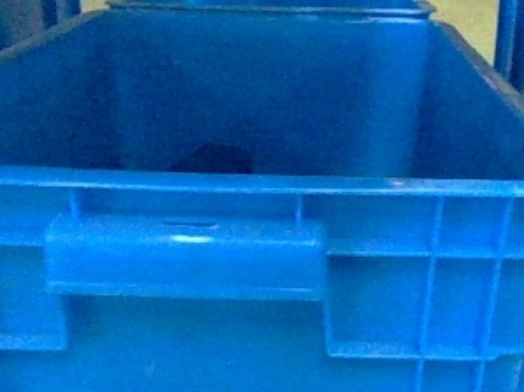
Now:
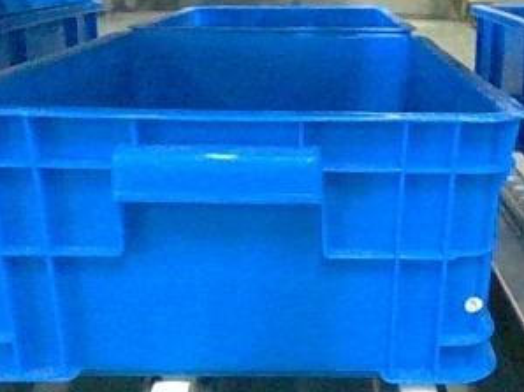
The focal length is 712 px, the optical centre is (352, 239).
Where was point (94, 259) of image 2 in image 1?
[31, 351]
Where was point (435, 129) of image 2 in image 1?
[478, 204]
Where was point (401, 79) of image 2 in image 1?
[421, 77]
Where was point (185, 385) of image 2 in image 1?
out of view
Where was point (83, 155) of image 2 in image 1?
[8, 228]
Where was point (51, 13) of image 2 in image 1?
out of view
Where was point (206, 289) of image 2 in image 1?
[176, 387]
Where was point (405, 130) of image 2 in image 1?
[438, 206]
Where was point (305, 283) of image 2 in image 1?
[302, 383]
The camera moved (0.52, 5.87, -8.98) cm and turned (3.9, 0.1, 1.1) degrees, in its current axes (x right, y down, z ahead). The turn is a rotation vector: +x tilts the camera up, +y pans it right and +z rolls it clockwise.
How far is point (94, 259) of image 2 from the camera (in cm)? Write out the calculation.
Same point in image 1: (31, 351)
Lens distortion: small
With the camera's turn undone = (31, 351) rotated by (-3.9, -0.1, -1.1) degrees = (28, 408)
Shift in y = 408 - 259 = 149 px
Pixels from centre = 408 - 239 = 169 px
Depth = (focal length * move down - pixels from centre * move ahead) / shift = (712 * 5.87 - 169 * (-8.98)) / 149 = (4179.44 - (-1517.62)) / 149 = 5697.06 / 149 = 38.2 cm
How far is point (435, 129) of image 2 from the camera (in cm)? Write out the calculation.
Same point in image 1: (478, 204)
Lens distortion: small
With the camera's turn undone = (478, 204) rotated by (-3.9, -0.1, -1.1) degrees = (476, 250)
Shift in y = 250 - 129 = 121 px
Pixels from centre = 250 - 239 = 11 px
Depth = (focal length * move down - pixels from centre * move ahead) / shift = (712 * 5.87 - 11 * (-8.98)) / 121 = (4179.44 - (-98.78)) / 121 = 4278.22 / 121 = 35.4 cm
